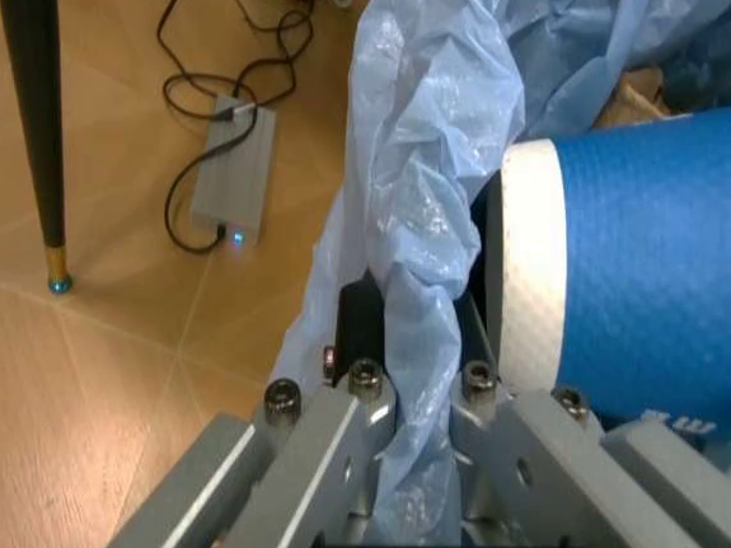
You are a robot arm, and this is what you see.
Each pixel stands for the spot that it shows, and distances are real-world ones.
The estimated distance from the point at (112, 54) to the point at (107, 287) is 438 millimeters.
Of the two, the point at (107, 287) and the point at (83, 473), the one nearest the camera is the point at (83, 473).
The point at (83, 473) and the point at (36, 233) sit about 333 millimeters from each other.
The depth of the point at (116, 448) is 656 millimeters.
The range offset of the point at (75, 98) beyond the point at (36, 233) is 121 millimeters.
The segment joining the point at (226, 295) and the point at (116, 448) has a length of 265 millimeters.
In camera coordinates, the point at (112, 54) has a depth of 917 millimeters.
